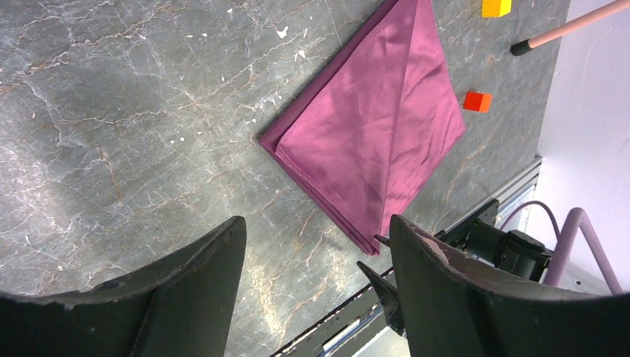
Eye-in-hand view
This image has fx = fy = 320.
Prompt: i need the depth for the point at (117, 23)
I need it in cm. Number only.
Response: 19.6

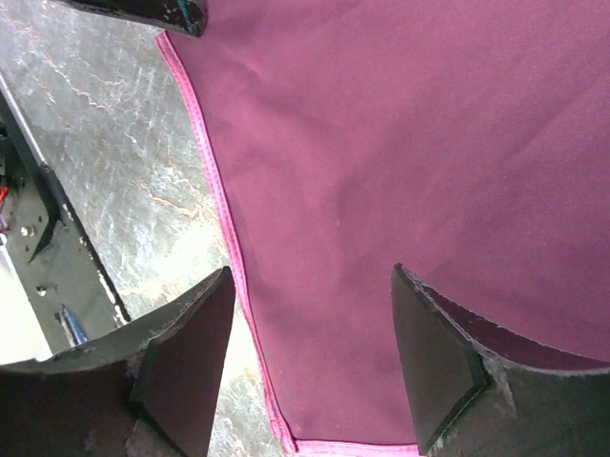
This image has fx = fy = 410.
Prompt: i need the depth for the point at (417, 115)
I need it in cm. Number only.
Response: 16.6

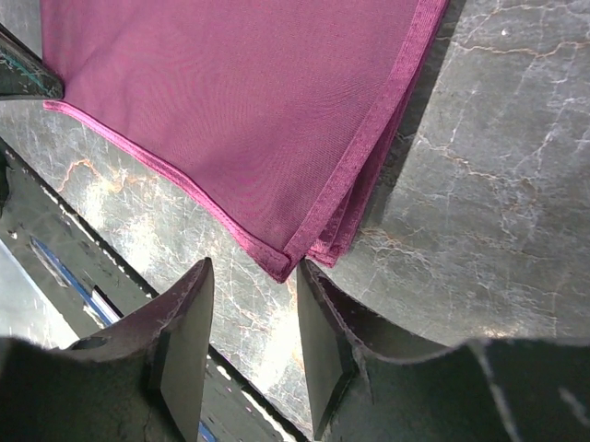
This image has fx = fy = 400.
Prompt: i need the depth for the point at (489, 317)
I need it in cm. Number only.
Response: 14.4

